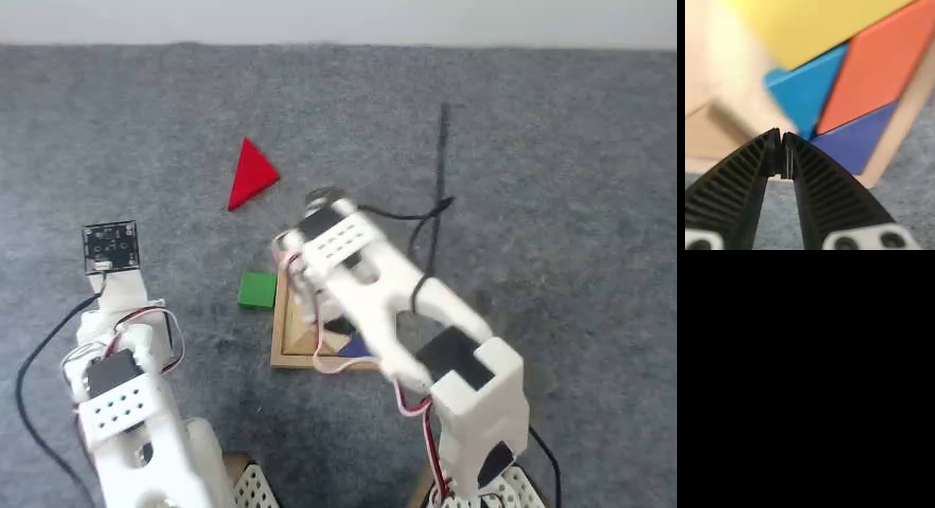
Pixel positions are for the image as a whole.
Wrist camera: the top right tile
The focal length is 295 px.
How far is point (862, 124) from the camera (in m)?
0.13
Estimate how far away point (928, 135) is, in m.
0.15
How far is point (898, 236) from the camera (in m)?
0.07
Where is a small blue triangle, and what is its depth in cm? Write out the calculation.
Pixel: (804, 89)
Endpoints: (776, 70), (829, 92)
Apparent size = √((829 − 776)² + (92 − 70)²) = 57 px
Real size ≈ 2.3 cm
Distance from the camera = focal length × real size / apparent size = 295 × 2.3 / 57 = 11.9 cm
